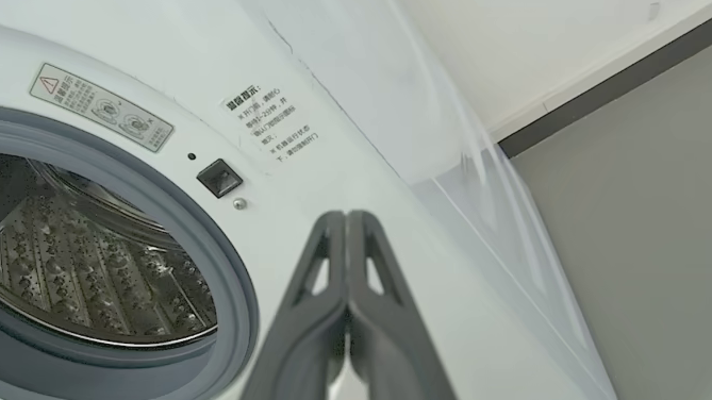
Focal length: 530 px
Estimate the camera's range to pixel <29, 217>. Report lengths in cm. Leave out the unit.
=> 74.1
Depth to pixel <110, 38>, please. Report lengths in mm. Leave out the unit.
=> 268
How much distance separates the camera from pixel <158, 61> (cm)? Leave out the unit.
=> 27.5
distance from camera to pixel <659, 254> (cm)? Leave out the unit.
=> 67.0
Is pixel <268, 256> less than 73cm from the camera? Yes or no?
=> yes
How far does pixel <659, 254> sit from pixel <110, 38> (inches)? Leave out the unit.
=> 26.3
